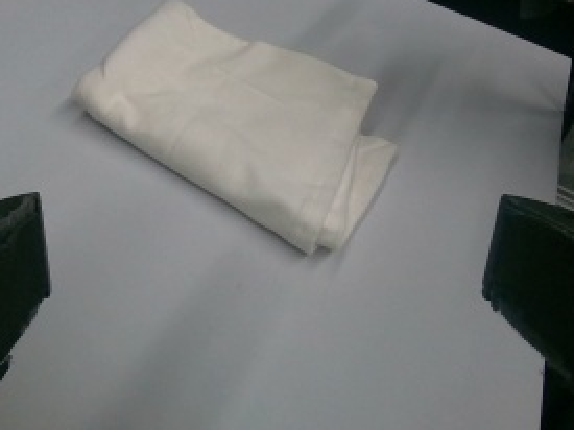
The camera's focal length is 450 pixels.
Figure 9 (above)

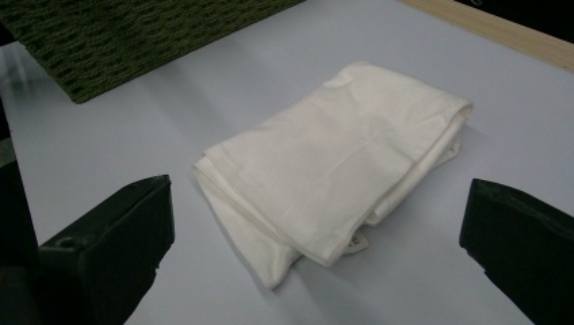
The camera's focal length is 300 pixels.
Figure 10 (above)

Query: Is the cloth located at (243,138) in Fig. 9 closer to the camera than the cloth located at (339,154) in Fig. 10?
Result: no
